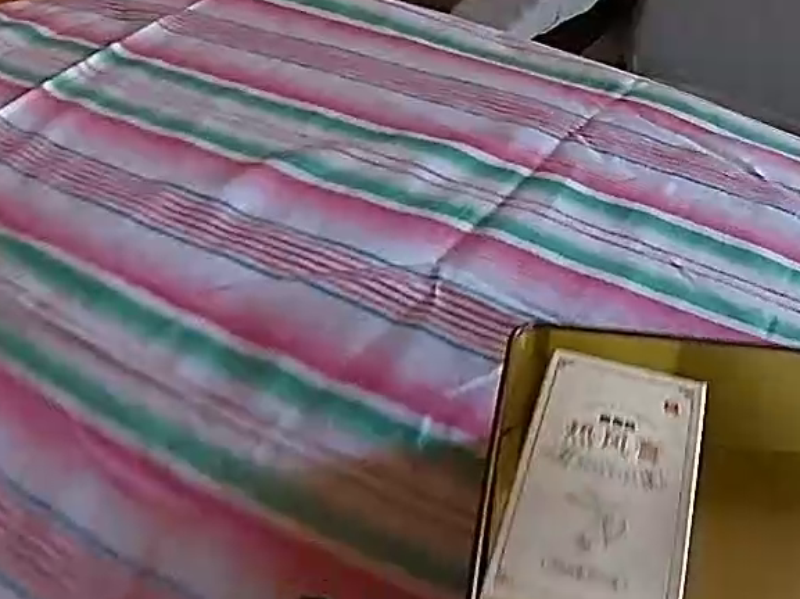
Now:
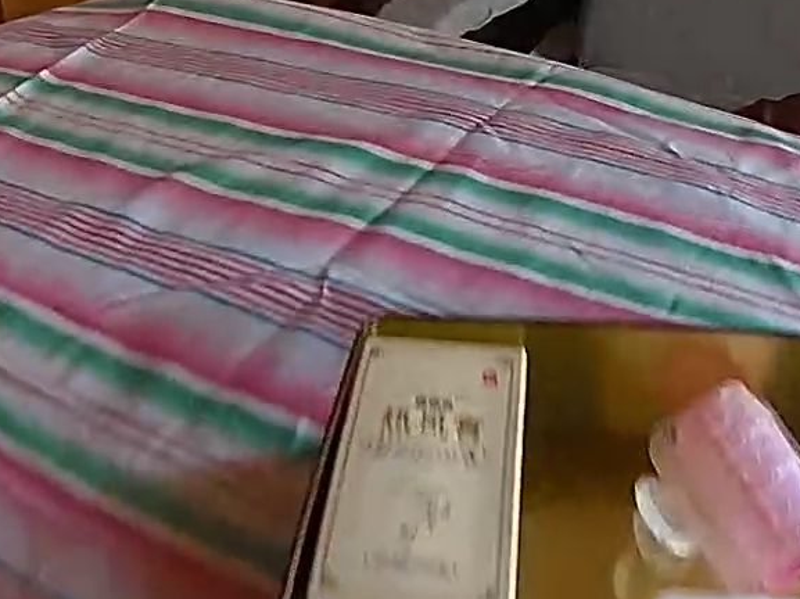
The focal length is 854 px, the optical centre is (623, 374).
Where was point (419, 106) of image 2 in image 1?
[510, 109]
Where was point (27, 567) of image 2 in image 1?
[140, 556]
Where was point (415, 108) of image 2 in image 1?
[506, 112]
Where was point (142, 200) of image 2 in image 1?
[236, 185]
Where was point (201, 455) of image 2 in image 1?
[323, 449]
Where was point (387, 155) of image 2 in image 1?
[484, 158]
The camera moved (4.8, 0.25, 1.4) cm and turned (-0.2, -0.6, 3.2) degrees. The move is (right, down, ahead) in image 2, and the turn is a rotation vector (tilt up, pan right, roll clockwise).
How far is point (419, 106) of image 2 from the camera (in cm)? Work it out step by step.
Match in image 1: (510, 109)
Lens distortion: too large to triangulate
Depth by eye ≈ 46.5 cm
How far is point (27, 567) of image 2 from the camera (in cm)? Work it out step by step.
Match in image 1: (140, 556)
Lens distortion: too large to triangulate
Depth by eye ≈ 22.6 cm
